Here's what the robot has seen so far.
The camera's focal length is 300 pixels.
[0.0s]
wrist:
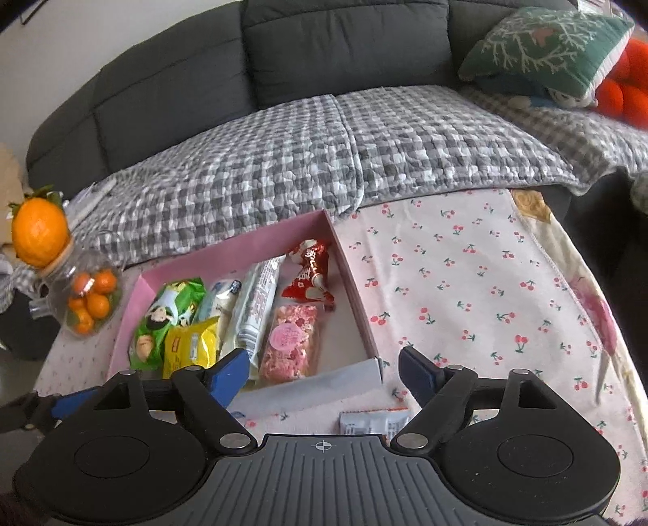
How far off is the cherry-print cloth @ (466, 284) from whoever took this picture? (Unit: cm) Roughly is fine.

27

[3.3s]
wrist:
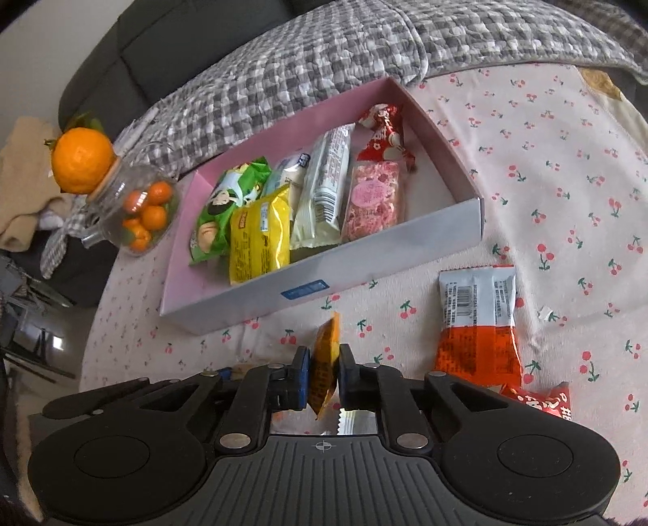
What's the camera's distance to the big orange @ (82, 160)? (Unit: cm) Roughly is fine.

27

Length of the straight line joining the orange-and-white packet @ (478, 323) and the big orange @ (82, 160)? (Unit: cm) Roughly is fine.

45

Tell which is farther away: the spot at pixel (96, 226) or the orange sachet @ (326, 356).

spot at pixel (96, 226)

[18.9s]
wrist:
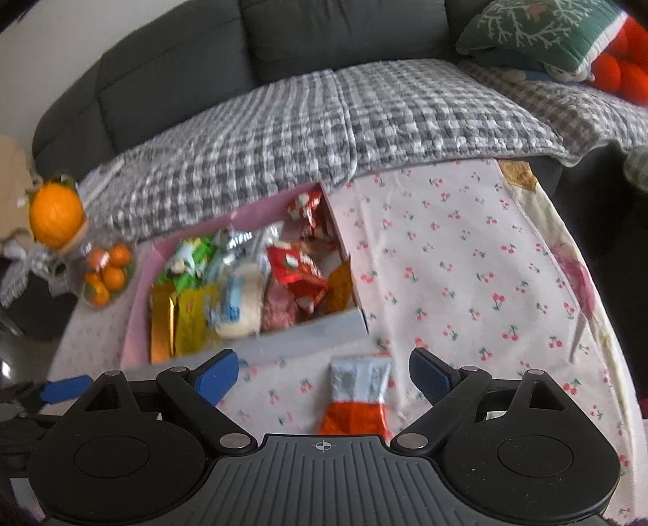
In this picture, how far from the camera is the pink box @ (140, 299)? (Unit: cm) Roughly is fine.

32

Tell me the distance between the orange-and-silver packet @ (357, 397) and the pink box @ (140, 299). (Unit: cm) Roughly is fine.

28

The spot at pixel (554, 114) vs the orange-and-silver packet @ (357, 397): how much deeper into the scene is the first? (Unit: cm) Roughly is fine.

13

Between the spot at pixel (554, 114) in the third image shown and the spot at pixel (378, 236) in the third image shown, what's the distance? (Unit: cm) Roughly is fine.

41

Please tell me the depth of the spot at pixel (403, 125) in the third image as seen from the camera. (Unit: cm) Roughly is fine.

37

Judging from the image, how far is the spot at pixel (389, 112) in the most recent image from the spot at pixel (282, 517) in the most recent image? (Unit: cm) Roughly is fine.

46

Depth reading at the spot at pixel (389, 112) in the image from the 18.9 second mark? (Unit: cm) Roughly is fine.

39

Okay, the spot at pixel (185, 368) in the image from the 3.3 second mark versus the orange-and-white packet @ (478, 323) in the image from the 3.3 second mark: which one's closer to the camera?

orange-and-white packet @ (478, 323) in the image from the 3.3 second mark

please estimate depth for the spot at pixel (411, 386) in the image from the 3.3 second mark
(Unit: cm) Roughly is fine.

9

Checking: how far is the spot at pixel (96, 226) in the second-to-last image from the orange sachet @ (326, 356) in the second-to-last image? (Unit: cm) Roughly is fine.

43

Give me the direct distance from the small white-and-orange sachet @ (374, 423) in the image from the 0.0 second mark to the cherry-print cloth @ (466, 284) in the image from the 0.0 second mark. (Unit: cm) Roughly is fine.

16

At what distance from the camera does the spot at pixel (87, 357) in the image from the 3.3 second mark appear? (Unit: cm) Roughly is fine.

36

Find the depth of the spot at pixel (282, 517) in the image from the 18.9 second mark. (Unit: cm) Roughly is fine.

4

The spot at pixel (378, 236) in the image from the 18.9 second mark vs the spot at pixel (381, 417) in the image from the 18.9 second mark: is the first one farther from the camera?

yep

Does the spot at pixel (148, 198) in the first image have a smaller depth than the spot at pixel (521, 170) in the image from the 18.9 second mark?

nope

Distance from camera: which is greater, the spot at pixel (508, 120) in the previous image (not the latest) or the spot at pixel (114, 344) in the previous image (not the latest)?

spot at pixel (114, 344) in the previous image (not the latest)

